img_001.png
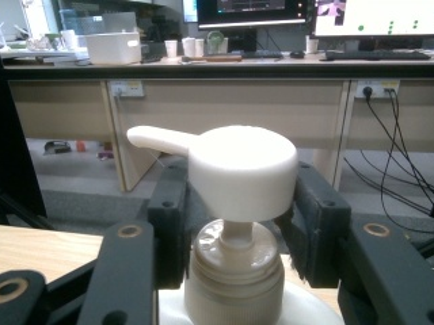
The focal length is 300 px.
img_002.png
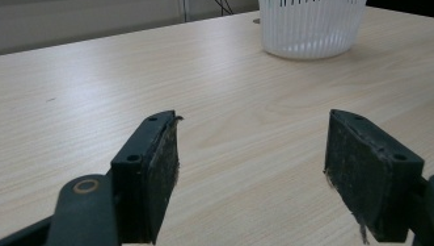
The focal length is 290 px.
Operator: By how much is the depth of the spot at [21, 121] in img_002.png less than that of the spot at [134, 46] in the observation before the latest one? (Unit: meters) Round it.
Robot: 1.2 m.
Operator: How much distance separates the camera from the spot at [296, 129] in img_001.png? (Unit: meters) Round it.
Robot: 1.5 m.
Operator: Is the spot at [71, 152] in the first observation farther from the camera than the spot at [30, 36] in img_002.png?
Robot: Yes.
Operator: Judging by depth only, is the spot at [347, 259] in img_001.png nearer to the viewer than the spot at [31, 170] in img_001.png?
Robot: Yes.
